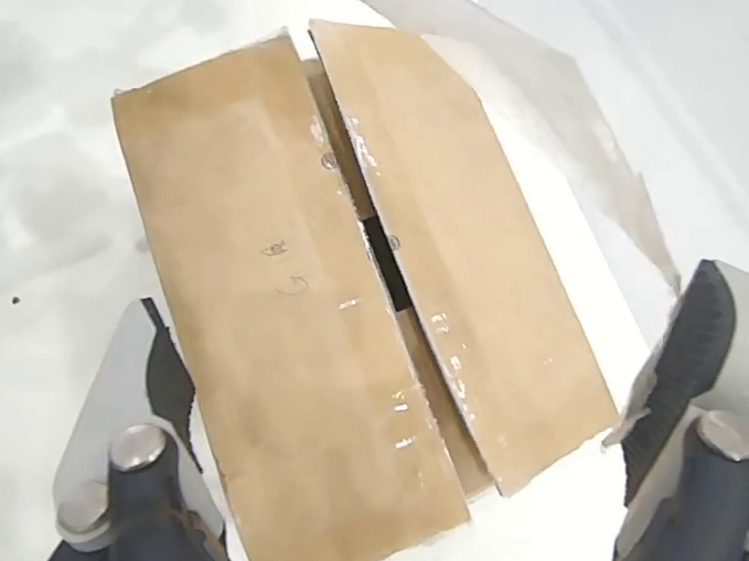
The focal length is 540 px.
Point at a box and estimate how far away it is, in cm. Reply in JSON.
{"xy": [384, 342], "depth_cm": 30.2}
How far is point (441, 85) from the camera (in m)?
0.38
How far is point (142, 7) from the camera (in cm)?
51.9
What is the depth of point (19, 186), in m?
0.44
